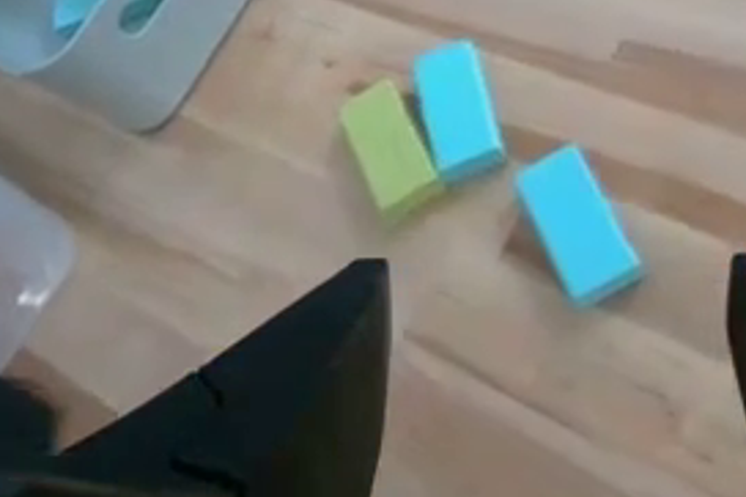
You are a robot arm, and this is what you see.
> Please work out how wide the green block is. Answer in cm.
about 3.2 cm
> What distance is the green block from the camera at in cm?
about 40.0 cm
